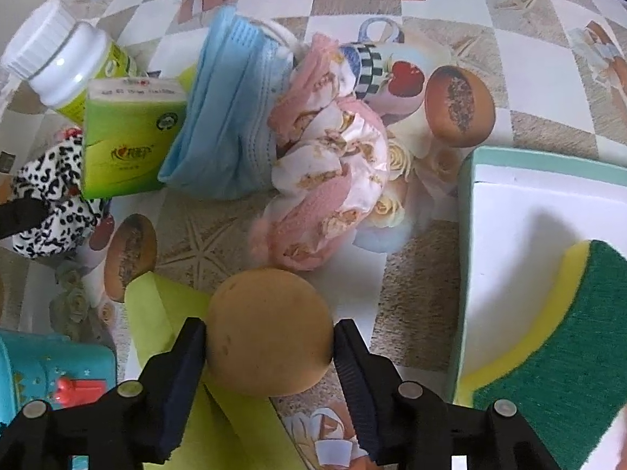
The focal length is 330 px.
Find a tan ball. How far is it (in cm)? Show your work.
Position in the image: (270, 322)
Opposite edges: (268, 268), (270, 396)
Span in pixels = sqrt((270 - 268)^2 + (396 - 268)^2) = 128 px
Real span: about 4.7 cm
Depth = focal length * real span / span in pixels = 330 * 4.7 / 128 = 12.1 cm
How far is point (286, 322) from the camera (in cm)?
11.2
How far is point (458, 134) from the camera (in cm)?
14.1
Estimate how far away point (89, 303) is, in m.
0.188
